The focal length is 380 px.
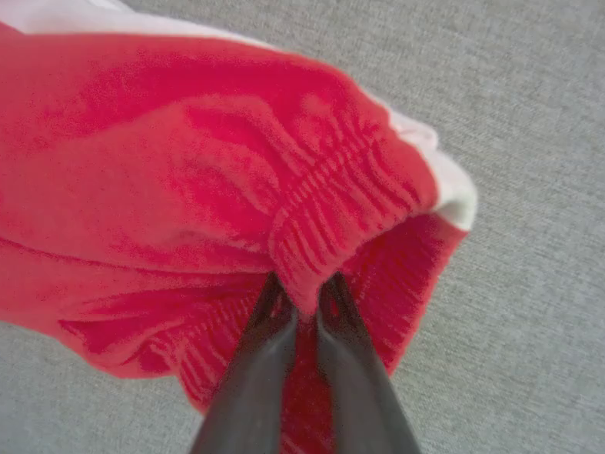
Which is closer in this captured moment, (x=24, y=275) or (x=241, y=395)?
(x=241, y=395)

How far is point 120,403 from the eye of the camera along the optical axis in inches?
5.67

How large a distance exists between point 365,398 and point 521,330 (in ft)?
0.296

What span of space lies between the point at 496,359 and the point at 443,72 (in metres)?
0.097

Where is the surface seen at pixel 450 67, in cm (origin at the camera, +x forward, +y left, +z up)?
(12.3, -4.7, 5.1)

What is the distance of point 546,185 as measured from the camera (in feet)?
0.409

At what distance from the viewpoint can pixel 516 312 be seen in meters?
0.128

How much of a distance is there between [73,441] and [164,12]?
0.560 ft

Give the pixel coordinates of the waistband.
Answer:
[336,203]

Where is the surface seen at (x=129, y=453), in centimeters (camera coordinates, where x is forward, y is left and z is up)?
(14.9, 7.0, -9.2)

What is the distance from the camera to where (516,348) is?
0.129 meters

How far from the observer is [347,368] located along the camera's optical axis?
0.230 ft

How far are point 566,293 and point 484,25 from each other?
0.300 ft

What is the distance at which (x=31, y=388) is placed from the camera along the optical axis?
0.148 meters

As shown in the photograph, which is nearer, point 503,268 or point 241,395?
point 241,395

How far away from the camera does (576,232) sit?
0.411 feet

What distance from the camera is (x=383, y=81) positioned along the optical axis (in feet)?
0.406
